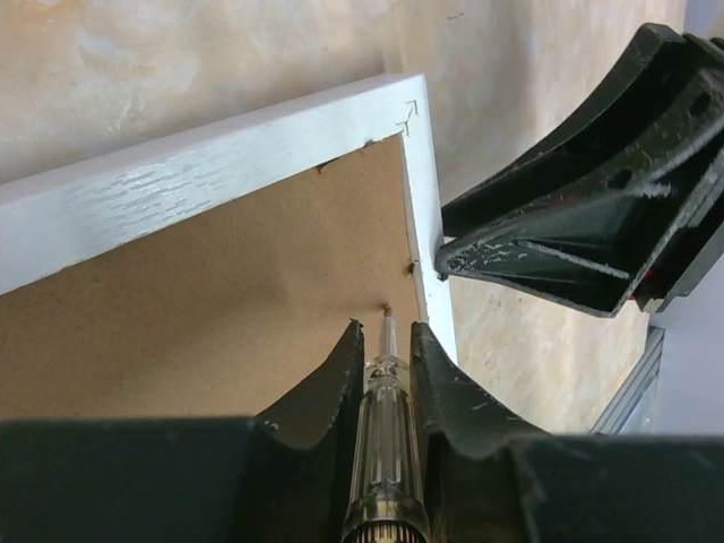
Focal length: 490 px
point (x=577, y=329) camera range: 43.1 centimetres
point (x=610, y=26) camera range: 34.2 centimetres
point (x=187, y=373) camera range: 16.7 centimetres
